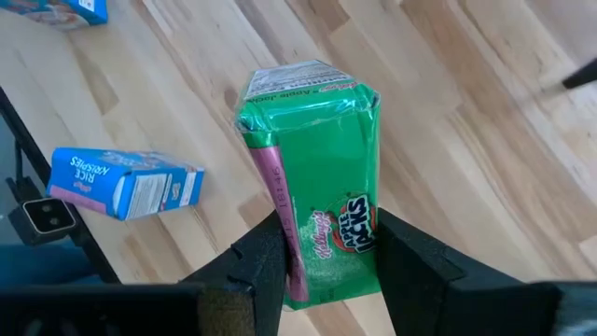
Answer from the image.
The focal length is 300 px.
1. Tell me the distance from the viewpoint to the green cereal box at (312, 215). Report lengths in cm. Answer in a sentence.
Measured from the camera, the green cereal box at (312, 215) is 9.1 cm away.
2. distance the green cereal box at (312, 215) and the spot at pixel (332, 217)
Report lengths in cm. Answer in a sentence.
The distance of the green cereal box at (312, 215) from the spot at pixel (332, 217) is about 0.6 cm.
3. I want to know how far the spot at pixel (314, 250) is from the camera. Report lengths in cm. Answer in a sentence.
The depth at the spot at pixel (314, 250) is 9.5 cm.
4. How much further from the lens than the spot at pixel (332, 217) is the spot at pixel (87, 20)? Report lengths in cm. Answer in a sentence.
Along the viewing axis, the spot at pixel (87, 20) lies beyond the spot at pixel (332, 217) by 26.3 cm.
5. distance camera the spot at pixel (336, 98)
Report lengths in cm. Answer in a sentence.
As far as I can tell, the spot at pixel (336, 98) is 8.2 cm from the camera.
